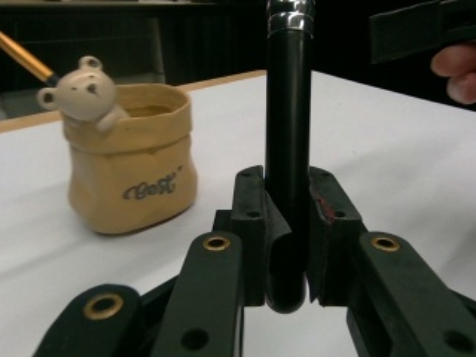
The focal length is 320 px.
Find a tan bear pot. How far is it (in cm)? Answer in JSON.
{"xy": [133, 189], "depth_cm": 19.0}
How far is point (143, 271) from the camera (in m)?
0.183
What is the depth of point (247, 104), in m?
0.431
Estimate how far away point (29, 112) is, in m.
1.466
